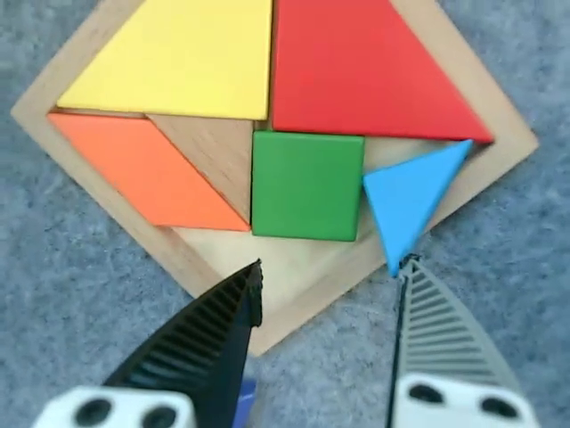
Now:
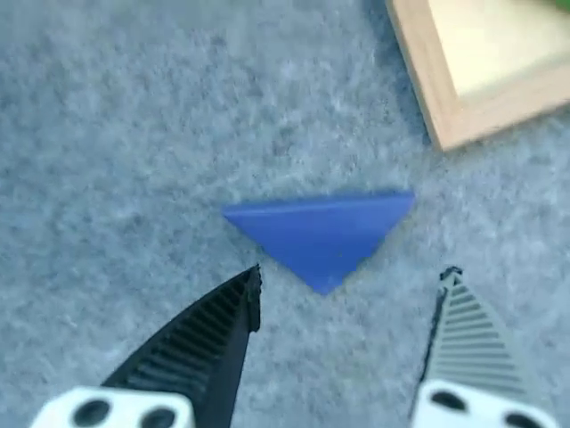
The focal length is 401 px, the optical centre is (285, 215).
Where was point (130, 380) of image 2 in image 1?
on the gripper
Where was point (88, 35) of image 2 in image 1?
out of view
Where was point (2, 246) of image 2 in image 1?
out of view
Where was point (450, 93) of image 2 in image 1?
hidden
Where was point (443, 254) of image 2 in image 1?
[305, 415]
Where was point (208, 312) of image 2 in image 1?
on the gripper
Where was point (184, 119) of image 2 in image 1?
[66, 373]
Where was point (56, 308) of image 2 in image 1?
out of view
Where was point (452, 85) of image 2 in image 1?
hidden
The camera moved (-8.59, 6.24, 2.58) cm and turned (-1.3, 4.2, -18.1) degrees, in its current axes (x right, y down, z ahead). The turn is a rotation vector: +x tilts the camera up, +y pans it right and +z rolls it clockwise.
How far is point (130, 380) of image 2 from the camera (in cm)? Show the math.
In image 1: it moves with the camera, so can't triangulate
Depth ≈ 8.1 cm
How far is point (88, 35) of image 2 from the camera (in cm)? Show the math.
In image 1: out of view, so can't triangulate
Depth ≈ 13.3 cm
